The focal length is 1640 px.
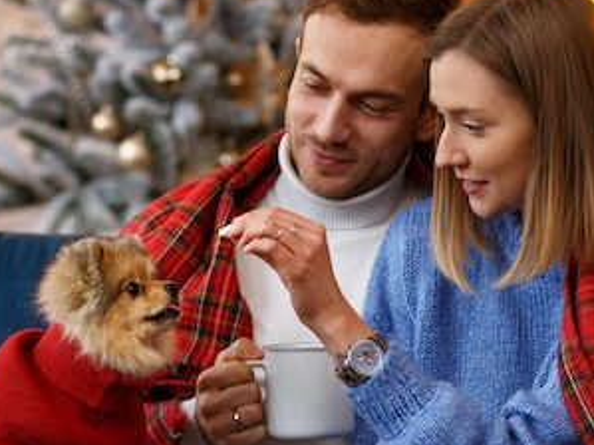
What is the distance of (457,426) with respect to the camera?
66.2 inches

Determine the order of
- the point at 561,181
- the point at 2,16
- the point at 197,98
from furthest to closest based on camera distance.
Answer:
the point at 2,16 > the point at 197,98 > the point at 561,181

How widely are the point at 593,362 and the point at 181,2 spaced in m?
2.52

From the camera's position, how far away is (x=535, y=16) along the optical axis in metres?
1.78

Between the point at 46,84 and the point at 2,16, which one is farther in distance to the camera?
the point at 2,16

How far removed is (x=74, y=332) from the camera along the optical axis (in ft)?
6.03

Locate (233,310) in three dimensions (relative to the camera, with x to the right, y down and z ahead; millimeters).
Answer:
(-80, 111, 2052)

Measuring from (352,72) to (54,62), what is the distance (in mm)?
2280

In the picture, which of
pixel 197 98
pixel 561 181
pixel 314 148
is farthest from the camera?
pixel 197 98

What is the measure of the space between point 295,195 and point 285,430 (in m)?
0.50

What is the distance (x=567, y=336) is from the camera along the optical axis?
1.73m

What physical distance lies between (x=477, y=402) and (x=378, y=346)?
0.17m

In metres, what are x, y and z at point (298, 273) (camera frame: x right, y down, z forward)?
(0.00, 0.05, 1.75)

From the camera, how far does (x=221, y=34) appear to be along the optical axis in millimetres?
3973

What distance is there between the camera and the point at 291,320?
2.05m

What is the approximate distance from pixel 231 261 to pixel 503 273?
37 cm

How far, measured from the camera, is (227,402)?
1.86 metres

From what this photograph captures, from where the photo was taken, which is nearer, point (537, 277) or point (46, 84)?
point (537, 277)

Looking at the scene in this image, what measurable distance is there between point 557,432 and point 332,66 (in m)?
0.57

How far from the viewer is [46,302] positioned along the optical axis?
1884 millimetres

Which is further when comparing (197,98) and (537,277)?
(197,98)

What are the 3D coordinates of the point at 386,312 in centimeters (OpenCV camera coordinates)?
(11, 11, 195)

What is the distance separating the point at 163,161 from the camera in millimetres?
3898
